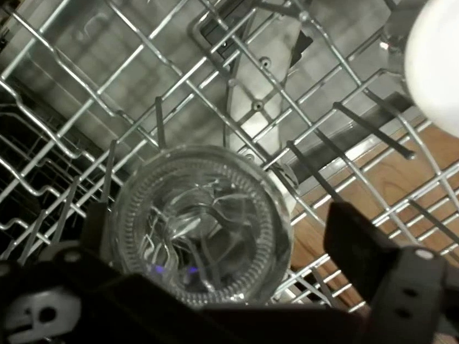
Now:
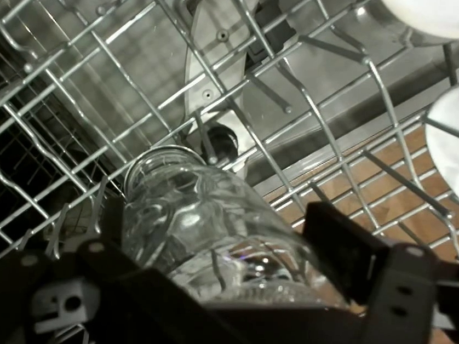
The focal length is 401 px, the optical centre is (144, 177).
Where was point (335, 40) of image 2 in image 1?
[368, 100]
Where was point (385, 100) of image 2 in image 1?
[428, 157]
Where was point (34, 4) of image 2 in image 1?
[53, 52]
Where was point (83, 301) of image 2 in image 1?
on the gripper
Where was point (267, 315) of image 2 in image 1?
on the gripper
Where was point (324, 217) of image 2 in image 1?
on the gripper
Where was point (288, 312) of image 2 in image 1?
on the gripper
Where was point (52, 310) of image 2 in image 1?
on the gripper
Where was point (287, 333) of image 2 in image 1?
on the gripper
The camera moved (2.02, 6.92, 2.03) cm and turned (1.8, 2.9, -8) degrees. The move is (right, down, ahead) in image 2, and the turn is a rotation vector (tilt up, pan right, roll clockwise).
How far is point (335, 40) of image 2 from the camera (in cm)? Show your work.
Match in image 1: (368, 100)
Lens distortion: small
With the camera's turn undone = (368, 100) rotated by (-1.8, -2.9, 8) degrees = (349, 144)
Parallax in y = 144 − 40 = 104 px
Pixels from centre = 144 − 177 = -33 px
Depth = (focal length × move down − pixels from centre × move ahead) ÷ parallax = (401 × 6.92 − (-33) × 2.03) ÷ 104 = (2774.92 − (-66.99)) ÷ 104 = 2841.91 ÷ 104 = 27.3 cm
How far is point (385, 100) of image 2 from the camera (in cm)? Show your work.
Match in image 1: (428, 157)
Lens distortion: small
With the camera's turn undone = (428, 157) rotated by (-1.8, -2.9, 8) degrees = (398, 207)
Parallax in y = 207 − 100 = 107 px
Pixels from centre = 207 − 177 = 30 px
Depth = (focal length × move down − pixels from centre × move ahead) ÷ parallax = (401 × 6.92 − 30 × 2.03) ÷ 107 = (2774.92 − 60.9) ÷ 107 = 2714.02 ÷ 107 = 25.4 cm
